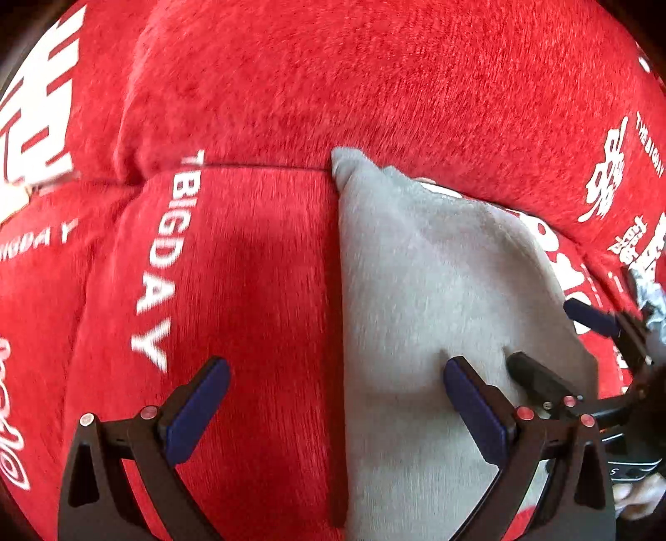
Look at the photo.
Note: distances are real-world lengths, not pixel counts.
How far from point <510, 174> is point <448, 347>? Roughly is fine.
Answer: About 0.23 m.
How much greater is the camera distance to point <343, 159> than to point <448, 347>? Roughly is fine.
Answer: Close to 0.09 m.
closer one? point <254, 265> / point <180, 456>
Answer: That's point <180, 456>.
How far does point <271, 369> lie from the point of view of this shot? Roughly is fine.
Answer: It's roughly 0.14 m from the lens.
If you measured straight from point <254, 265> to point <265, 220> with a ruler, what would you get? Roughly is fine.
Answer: Roughly 0.04 m.
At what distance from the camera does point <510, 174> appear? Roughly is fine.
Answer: Its depth is about 0.22 m.
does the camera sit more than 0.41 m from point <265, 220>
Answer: no
